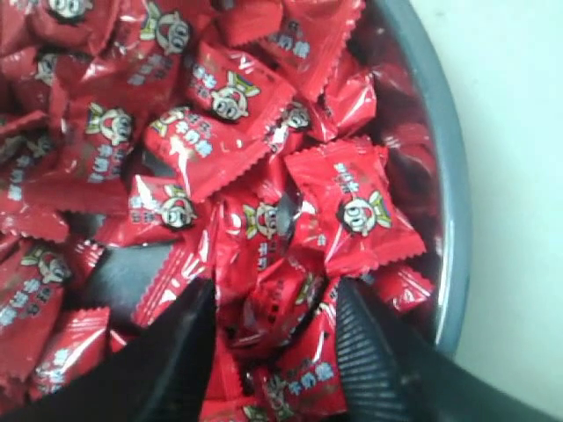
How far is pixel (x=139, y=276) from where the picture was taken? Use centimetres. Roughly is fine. 15 cm.
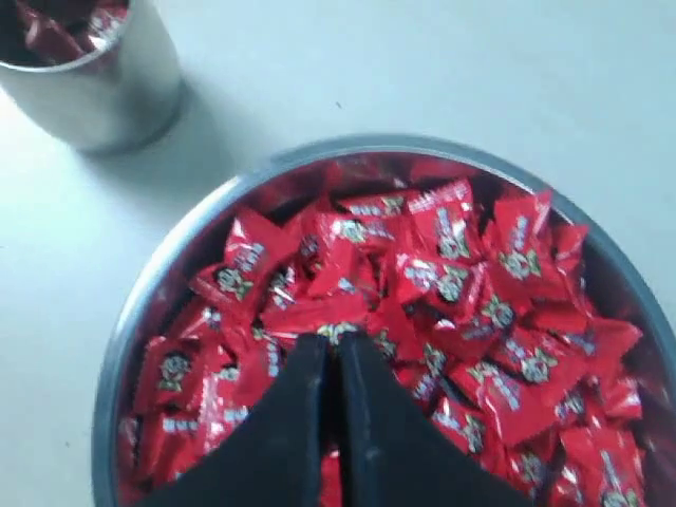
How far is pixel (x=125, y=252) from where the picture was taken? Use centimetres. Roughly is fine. 25 cm.
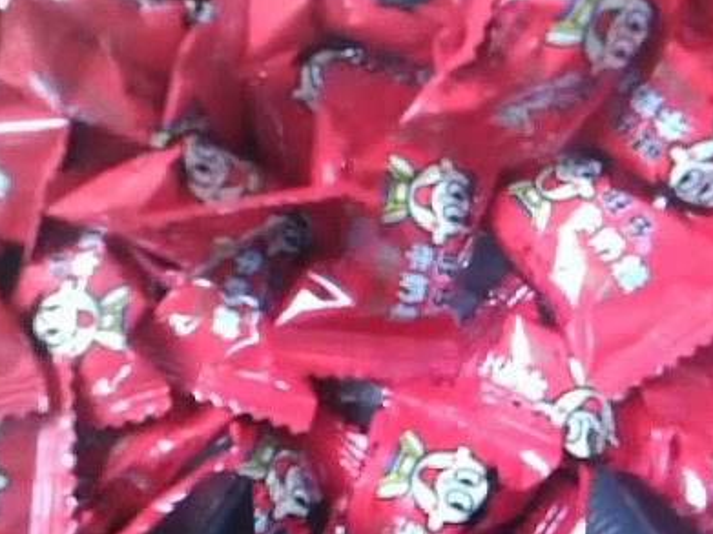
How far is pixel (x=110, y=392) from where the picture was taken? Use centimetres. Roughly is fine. 13 cm.
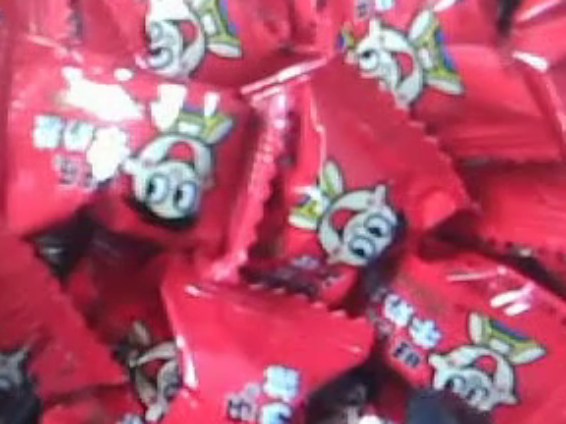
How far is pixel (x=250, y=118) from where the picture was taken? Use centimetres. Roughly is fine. 12 cm.
